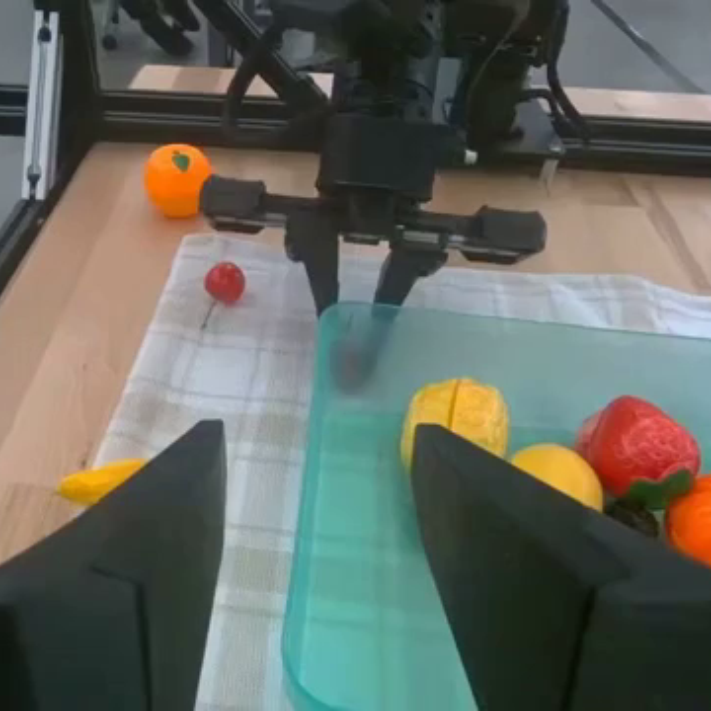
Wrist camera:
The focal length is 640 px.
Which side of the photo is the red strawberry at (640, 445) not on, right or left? left
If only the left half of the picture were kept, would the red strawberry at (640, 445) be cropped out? yes
